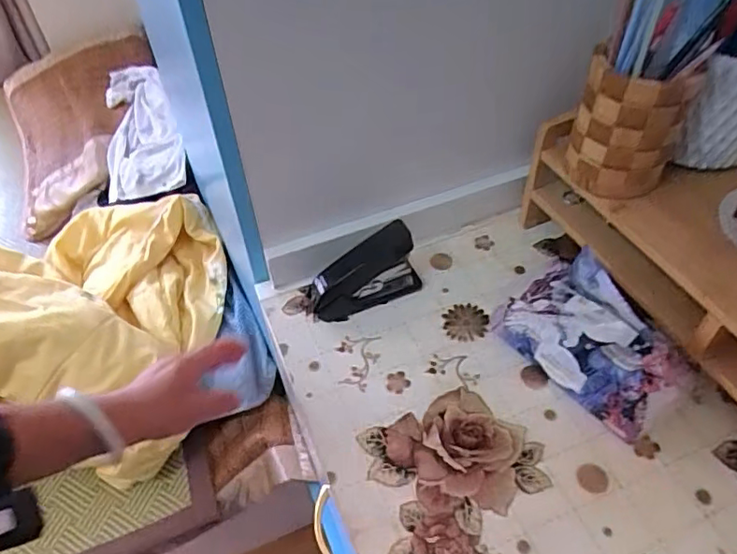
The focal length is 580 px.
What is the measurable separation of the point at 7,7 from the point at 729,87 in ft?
4.648

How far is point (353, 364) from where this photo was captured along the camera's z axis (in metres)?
0.591

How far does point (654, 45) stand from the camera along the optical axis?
474 mm

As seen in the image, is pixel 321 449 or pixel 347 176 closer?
pixel 321 449

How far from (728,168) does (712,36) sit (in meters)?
0.154

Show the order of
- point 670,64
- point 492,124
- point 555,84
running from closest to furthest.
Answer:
point 670,64 → point 555,84 → point 492,124

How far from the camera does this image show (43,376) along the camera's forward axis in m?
0.691

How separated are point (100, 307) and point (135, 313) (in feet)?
0.278

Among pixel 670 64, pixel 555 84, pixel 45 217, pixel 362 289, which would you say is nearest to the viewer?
pixel 670 64

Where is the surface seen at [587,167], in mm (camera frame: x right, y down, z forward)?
(214, -106, 562)

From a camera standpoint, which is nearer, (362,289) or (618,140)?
(618,140)

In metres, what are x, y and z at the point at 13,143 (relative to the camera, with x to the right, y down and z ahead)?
(-0.786, -0.295, 1.276)

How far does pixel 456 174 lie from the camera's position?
905 millimetres

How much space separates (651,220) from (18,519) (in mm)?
575

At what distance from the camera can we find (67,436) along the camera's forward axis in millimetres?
444

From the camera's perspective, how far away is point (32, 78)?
1246 mm

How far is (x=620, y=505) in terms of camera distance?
0.492 meters

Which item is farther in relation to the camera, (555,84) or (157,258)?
(157,258)

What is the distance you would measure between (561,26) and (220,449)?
2.212ft

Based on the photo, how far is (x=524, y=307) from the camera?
22.20 inches

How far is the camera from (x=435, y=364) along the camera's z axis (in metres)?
0.589

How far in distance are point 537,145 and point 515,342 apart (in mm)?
216

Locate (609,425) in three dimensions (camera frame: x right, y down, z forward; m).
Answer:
(0.220, 0.135, 0.526)
